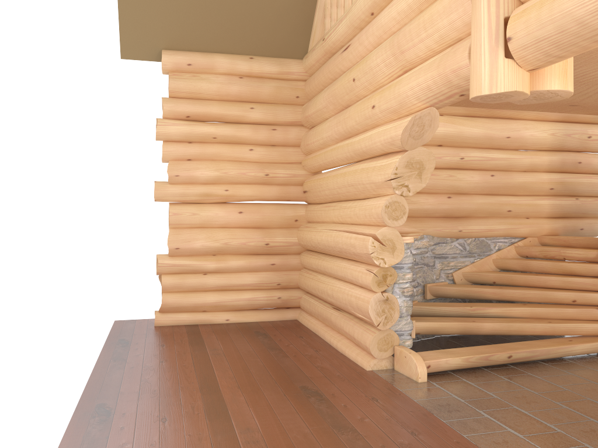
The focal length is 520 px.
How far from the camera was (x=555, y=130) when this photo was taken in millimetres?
7747

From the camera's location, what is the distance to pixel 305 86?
860cm

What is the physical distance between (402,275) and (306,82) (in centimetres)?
412

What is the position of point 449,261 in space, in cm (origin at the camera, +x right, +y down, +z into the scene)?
(219, 54, 754)

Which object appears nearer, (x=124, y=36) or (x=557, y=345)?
(x=557, y=345)

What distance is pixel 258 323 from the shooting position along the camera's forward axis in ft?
27.7

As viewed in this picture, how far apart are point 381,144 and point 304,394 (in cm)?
272

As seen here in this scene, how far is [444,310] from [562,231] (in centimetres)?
259

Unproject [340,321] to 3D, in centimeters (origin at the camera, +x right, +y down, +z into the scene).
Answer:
(55, 130, 687)

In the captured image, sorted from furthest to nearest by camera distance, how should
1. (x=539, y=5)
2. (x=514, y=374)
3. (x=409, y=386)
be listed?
(x=514, y=374) > (x=409, y=386) > (x=539, y=5)

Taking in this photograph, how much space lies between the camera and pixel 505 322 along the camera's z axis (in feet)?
20.8

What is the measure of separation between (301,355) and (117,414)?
253 cm

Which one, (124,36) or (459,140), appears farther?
(124,36)

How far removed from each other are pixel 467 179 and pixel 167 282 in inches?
190

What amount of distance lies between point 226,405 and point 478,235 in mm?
4587

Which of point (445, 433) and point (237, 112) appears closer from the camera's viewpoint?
point (445, 433)

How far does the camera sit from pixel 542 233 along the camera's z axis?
7823 mm

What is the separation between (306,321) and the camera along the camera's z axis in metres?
8.24

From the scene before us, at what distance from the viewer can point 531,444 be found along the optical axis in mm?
3929

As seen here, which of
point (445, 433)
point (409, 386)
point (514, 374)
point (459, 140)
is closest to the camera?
point (445, 433)

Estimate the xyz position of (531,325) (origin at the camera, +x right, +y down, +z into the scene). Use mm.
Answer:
(2850, 1244, 6358)

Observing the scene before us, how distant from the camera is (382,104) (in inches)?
216

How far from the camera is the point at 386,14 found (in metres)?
5.52
